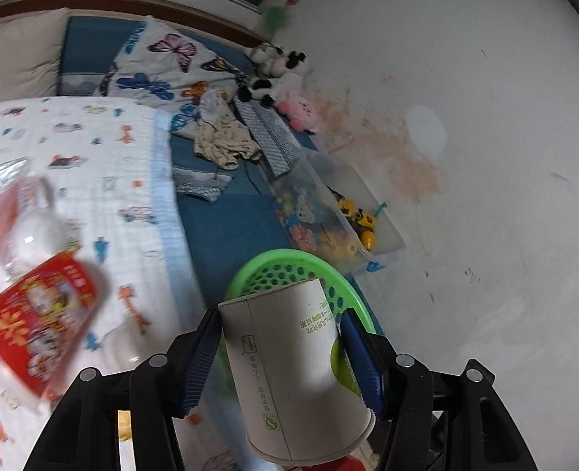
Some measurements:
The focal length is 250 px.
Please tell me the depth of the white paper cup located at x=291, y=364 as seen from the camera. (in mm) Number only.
91
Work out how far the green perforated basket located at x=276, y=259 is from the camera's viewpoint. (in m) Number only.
0.342
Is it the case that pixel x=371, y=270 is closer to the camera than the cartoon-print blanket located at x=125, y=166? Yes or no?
no
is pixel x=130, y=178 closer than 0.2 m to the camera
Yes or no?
no
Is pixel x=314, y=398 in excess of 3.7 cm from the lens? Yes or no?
yes
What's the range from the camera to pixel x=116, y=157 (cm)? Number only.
28.4
